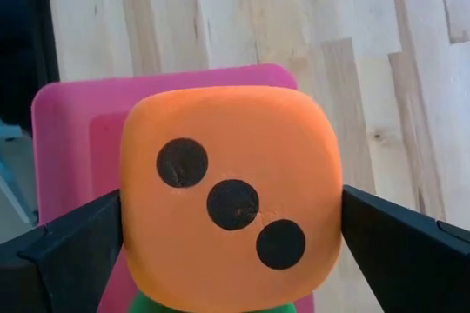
[request] How far would the fingers have to move in a straight line to touch the pink tray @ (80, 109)?
[reply] 162 millimetres
